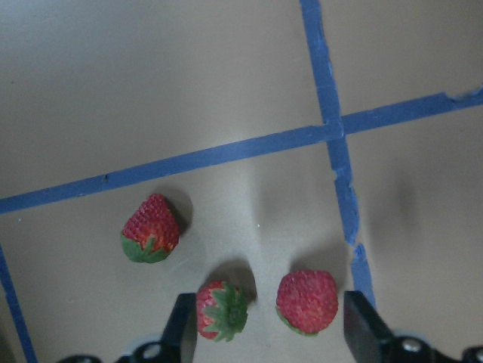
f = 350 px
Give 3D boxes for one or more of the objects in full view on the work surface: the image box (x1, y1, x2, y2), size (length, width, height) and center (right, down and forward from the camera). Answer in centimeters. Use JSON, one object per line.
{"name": "red strawberry", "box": [121, 194, 180, 263], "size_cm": [3.0, 2.8, 2.9], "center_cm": [-4.7, 2.7, 19.7]}

